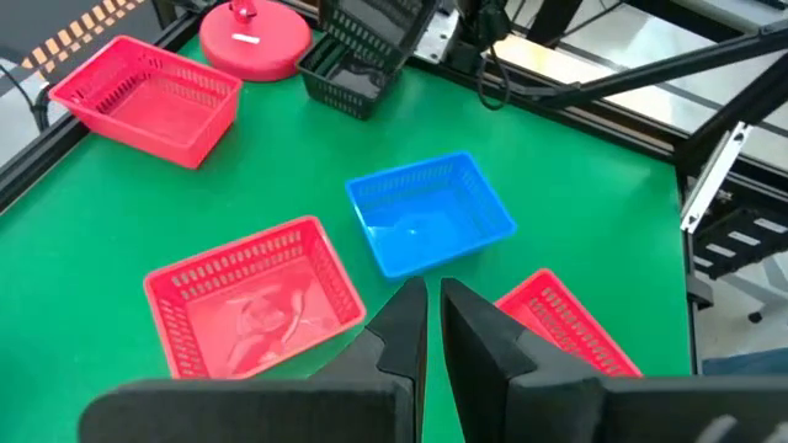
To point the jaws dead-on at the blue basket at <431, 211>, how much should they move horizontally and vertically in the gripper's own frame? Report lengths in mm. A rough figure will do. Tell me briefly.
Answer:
Shift 29 mm to the right and 90 mm down.
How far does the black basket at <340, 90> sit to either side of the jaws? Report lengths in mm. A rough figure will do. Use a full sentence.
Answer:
For the fingers to line up with the black basket at <340, 90>, the hand should shift 81 mm to the left.
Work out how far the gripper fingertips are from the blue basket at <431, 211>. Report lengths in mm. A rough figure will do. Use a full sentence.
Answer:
Measured at the fingertips, my distance to the blue basket at <431, 211> is 364 mm.
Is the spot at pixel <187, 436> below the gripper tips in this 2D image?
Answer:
Yes.
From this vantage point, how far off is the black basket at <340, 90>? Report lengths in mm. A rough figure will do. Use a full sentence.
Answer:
The image puts the black basket at <340, 90> at a depth of 486 mm.
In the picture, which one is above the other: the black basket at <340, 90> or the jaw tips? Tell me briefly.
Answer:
The black basket at <340, 90> appears above the jaw tips in the picture.
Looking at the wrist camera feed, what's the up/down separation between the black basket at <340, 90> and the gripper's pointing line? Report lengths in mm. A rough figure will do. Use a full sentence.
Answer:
To bring the jaws onto the black basket at <340, 90> vertically in the wrist view, the gripper should travel 44 mm up.
